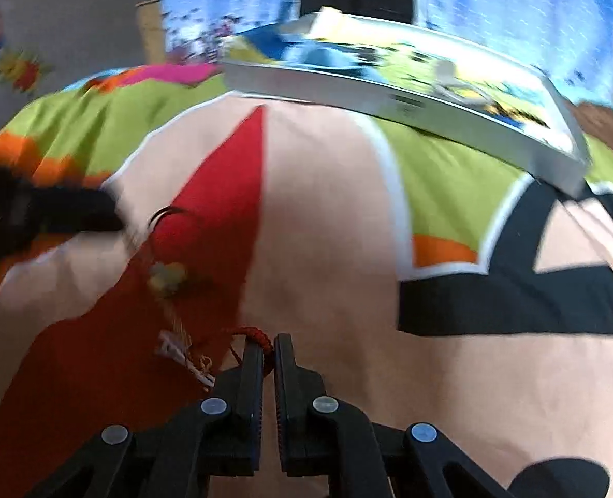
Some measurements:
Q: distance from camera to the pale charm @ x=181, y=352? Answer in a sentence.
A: It's roughly 17 centimeters from the lens.
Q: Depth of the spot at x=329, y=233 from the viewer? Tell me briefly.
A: Roughly 23 centimeters from the viewpoint.
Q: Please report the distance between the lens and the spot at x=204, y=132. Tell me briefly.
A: Close to 27 centimeters.
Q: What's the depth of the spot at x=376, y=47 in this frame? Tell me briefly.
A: 37 centimeters, roughly.
